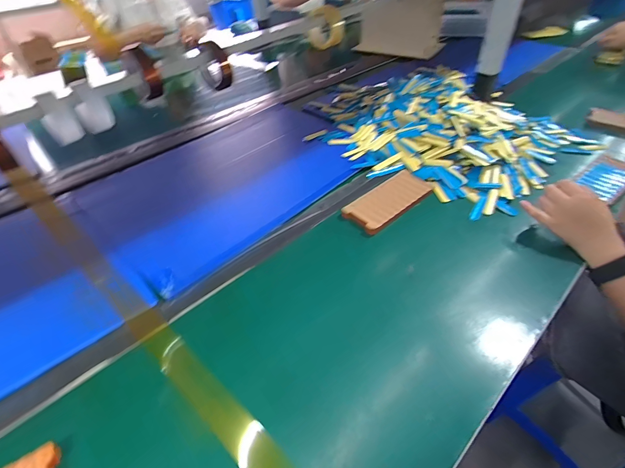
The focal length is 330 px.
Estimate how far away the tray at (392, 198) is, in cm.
61.8
